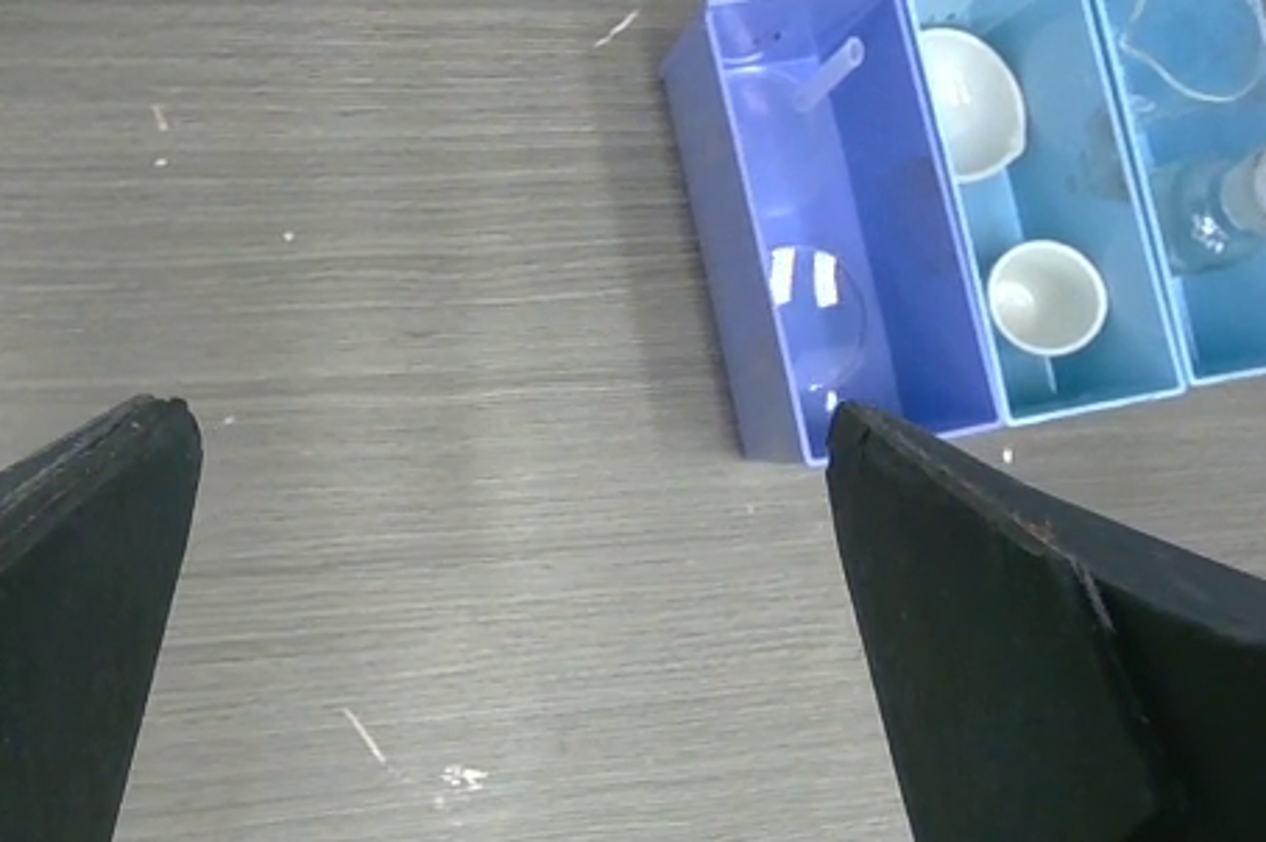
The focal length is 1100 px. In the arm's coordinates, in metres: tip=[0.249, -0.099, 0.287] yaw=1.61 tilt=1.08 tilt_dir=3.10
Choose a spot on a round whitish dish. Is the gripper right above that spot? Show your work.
Round whitish dish: pixel (974, 96)
Spot straight below the gripper: (404, 483)
Error right in the image ≈ 0.228 m
Error up in the image ≈ 0.156 m
Image right, in the arm's axes = (cos(yaw), sin(yaw)) = (cos(1.61), sin(1.61)) = (-0.039, 0.999)
Image up, in the arm's axes = (-sin(yaw), cos(yaw)) = (-0.999, -0.039)
Move = error right × image right + error up × image up = 0.228 × (-0.039, 0.999) + 0.156 × (-0.999, -0.039) = (-0.165, 0.222) m
New position = tip + move = (0.249, -0.099) + (-0.165, 0.222) = (0.084, 0.123) m
Length of the move = √((-0.165)² + 0.222²) = 0.277 m
Lined up (within 0.02 m)? 0.277 ≥ 0.02, so no
